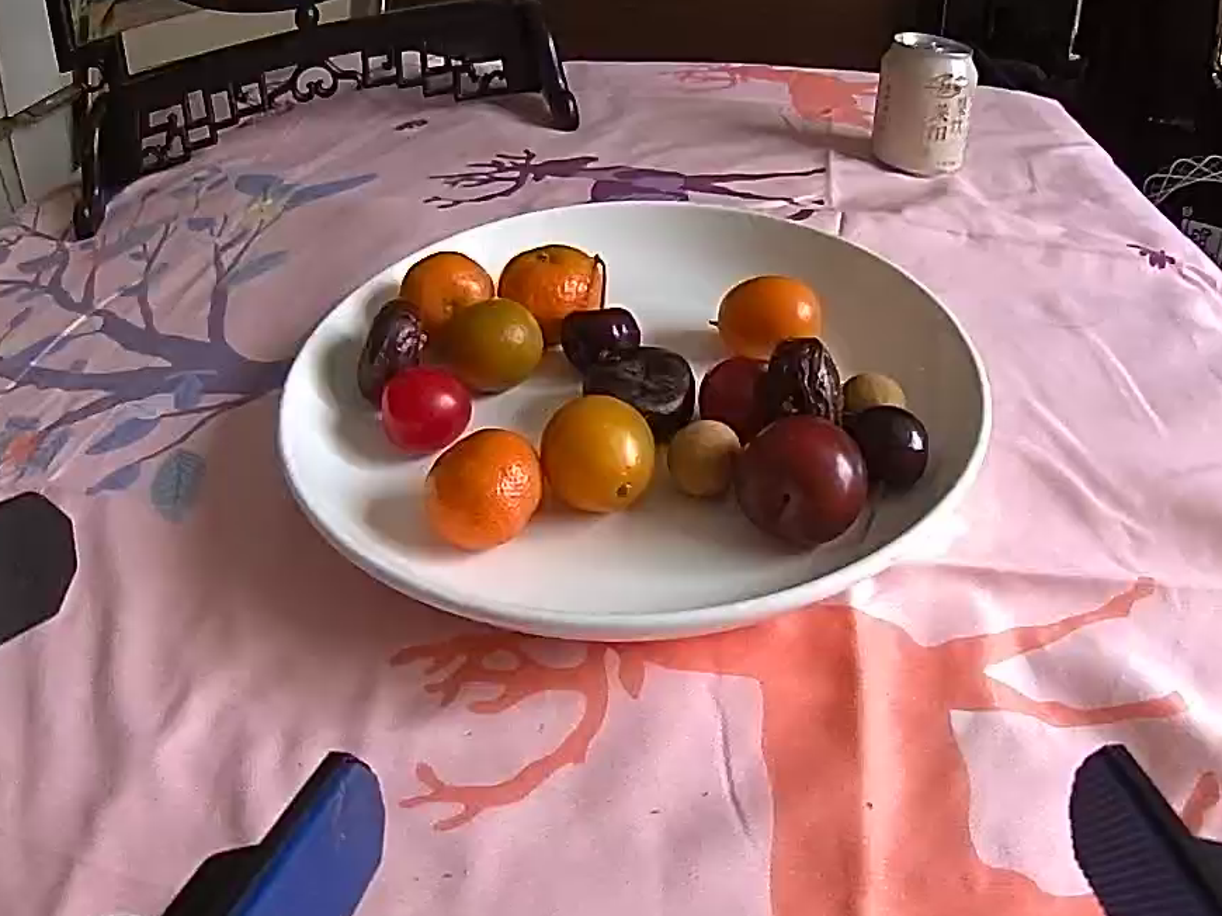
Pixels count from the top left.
What is wider in real life, the orange near 482,491 or the can near 927,77?
can

Is the small round tan-brown fruit near 701,458 sitting left or right of the orange near 482,491 in the photo?
right

Which horizontal direction in the frame leads the white plate near 670,566 to the orange near 482,491?
left

To get the can near 927,77 over to the orange near 482,491, would it have to go right or left in the image?
left

